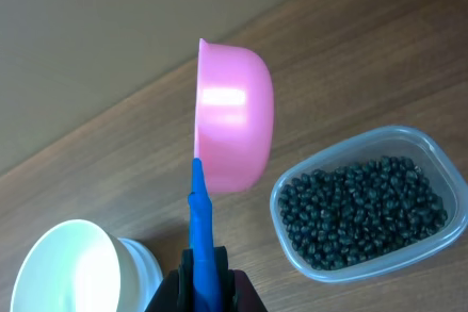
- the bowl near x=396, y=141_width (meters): 0.161
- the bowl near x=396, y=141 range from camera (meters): 0.324
